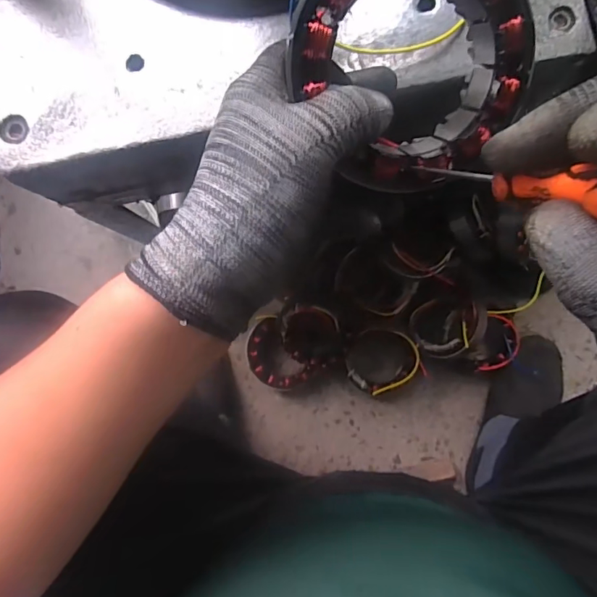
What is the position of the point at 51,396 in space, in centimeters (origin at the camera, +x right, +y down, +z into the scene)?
(-10.9, 4.2, 21.7)

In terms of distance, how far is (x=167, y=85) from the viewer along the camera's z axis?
1.139 feet

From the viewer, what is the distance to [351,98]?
0.643 ft

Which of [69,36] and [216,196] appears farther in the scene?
[69,36]

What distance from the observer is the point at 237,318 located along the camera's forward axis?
22.6cm

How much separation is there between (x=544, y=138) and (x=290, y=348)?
576 mm

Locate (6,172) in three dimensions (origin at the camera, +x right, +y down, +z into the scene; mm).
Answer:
(-214, -95, 348)

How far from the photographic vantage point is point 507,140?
160 mm

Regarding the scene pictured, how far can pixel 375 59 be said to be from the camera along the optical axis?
0.345m

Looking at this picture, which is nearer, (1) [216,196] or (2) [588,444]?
(1) [216,196]

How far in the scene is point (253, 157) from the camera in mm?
195

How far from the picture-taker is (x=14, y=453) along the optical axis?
218mm

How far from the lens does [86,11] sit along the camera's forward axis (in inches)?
13.84

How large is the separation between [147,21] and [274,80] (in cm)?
19.7

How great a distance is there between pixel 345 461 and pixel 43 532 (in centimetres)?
58.9

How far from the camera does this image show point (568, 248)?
0.475ft

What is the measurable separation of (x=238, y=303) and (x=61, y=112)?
0.800 feet

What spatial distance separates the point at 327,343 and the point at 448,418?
25.3 cm

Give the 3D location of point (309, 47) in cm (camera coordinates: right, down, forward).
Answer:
(0.5, -11.4, 20.4)

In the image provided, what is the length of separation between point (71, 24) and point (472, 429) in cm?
75.3
